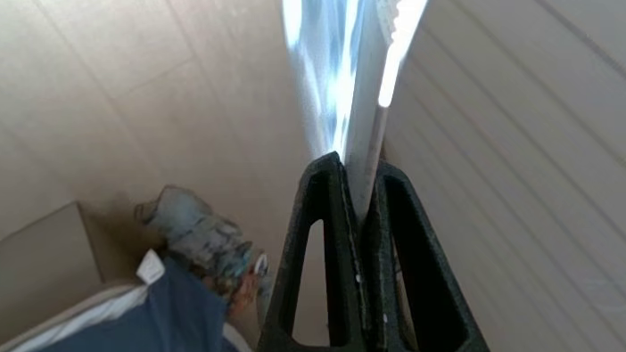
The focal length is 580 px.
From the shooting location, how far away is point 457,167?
47.86 inches

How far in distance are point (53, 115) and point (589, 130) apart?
98.4cm

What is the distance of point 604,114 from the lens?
686 millimetres

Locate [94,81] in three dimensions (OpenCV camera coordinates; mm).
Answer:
(-439, -191, 1150)

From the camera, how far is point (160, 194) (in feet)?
4.816

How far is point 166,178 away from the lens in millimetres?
1436

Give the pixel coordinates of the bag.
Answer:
(366, 48)

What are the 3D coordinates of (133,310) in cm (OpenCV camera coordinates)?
(-36.8, 27.3, 115.9)

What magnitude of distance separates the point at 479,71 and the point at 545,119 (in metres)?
0.157

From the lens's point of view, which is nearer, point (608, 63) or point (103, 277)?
point (608, 63)

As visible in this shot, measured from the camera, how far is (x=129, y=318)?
1.151 meters

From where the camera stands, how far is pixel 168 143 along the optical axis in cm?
135.5

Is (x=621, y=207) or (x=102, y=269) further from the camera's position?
(x=102, y=269)

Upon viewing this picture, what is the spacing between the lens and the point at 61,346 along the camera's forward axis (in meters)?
1.139

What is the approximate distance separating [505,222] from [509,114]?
295 mm

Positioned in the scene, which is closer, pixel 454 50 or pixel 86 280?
pixel 454 50

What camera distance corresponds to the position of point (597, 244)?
0.841m

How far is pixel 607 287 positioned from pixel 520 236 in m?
0.229
